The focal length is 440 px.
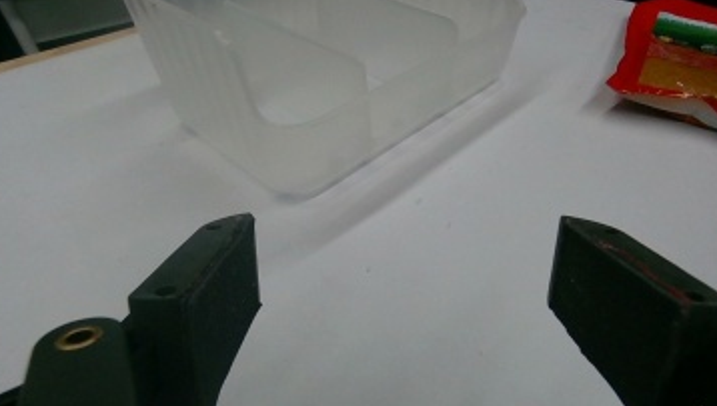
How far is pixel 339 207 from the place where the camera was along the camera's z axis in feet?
0.770

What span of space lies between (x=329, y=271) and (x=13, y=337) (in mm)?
135

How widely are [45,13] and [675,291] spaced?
1770 mm

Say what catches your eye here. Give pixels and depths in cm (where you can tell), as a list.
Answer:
- packet (709,63): 32.4 cm
- clear plastic container (319,97)

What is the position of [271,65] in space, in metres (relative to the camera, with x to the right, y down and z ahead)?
(-0.055, -0.087, 0.276)

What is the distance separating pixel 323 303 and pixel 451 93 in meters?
0.170

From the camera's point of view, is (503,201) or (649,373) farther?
(503,201)

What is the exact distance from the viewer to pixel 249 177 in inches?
9.96

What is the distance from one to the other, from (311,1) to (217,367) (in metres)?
0.311

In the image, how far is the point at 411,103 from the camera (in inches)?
10.11

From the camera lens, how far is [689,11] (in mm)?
389

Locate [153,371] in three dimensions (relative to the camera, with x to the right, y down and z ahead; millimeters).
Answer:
(-32, 26, 67)

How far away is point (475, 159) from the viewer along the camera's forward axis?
0.265 m

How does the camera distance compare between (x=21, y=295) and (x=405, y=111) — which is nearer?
(x=21, y=295)

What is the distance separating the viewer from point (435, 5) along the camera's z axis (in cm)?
35.7

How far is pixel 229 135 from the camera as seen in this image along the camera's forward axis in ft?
0.763

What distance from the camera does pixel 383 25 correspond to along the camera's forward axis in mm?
291

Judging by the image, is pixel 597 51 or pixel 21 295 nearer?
pixel 21 295
